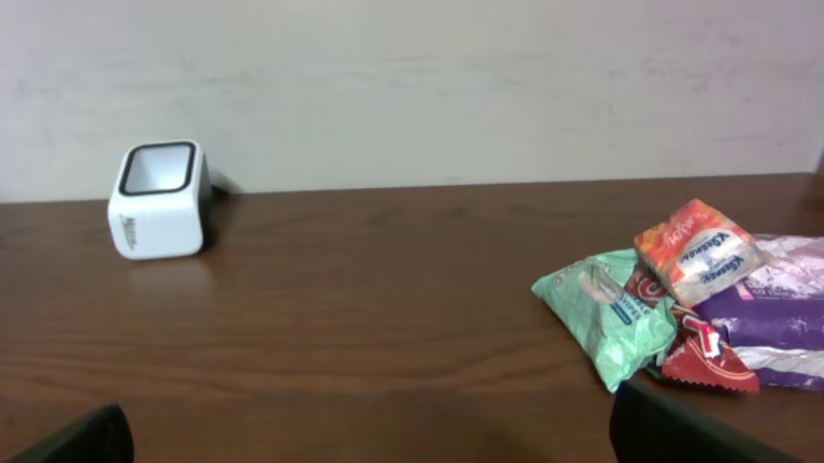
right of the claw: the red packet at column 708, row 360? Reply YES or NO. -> YES
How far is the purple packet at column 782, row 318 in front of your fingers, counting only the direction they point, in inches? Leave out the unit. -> 6.9
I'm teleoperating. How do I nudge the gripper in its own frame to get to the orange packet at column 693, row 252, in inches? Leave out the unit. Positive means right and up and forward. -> (8.5, -1.9, 8.2)
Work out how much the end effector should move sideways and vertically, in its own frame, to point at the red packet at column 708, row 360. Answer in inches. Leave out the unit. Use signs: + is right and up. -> (8.2, -3.9)
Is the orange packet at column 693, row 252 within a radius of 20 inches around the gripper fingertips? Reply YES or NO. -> YES
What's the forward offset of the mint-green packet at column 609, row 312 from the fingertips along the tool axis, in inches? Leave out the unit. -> 8.1
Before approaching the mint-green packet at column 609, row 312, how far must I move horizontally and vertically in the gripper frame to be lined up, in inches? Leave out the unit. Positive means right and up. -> (6.6, -3.6)
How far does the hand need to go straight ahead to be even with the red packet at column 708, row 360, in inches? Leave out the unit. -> 6.4
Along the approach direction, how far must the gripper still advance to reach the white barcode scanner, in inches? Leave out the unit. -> 14.8
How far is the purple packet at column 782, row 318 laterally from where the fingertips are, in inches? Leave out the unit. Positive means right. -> 10.0
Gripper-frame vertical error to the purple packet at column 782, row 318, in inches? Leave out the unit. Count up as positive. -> -3.1
